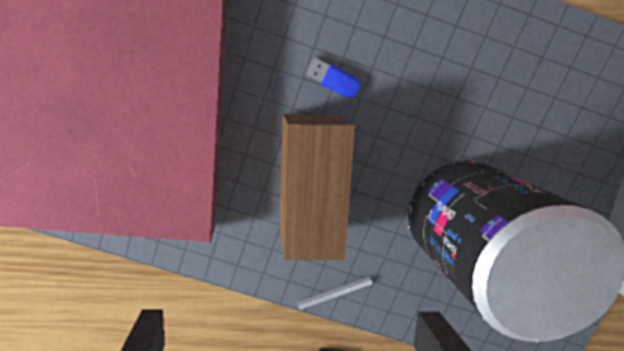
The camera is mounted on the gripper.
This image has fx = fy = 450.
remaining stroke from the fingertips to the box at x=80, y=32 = 13.4cm.
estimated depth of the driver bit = 33.6cm.
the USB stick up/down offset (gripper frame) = 8.3cm up.
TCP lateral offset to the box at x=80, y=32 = 11.4cm left.
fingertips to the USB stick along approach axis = 15.4cm.
